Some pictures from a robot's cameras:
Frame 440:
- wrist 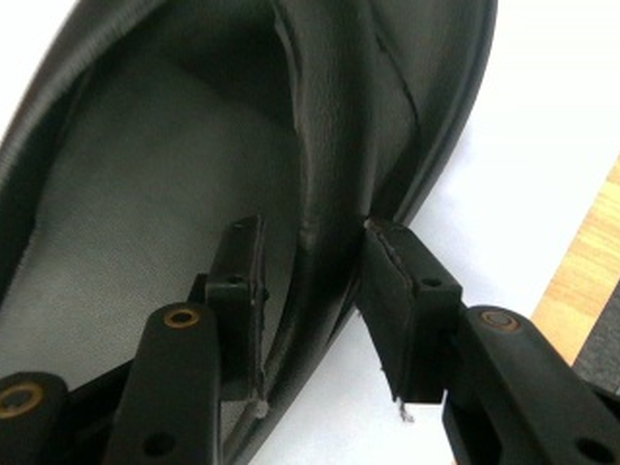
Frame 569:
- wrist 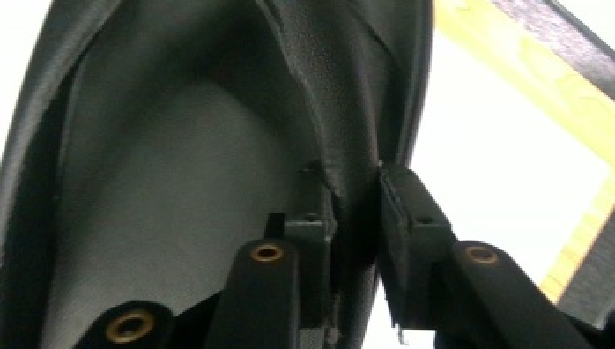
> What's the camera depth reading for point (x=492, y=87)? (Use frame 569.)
approx. 33.8cm
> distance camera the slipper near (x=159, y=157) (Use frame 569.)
approx. 14.5cm
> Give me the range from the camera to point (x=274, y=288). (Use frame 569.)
approx. 6.3cm
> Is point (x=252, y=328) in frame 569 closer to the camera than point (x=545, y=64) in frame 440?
yes
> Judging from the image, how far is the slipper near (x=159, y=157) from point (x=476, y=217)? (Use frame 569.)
approx. 28.0cm
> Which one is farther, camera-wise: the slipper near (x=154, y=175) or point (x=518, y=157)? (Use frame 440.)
point (x=518, y=157)
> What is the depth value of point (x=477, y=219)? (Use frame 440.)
approx. 15.9cm
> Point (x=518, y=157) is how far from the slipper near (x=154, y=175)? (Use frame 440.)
approx. 12.9cm
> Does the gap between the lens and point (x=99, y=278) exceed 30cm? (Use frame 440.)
no
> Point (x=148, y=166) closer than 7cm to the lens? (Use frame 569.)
no
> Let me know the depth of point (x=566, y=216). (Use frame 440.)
approx. 16.3cm
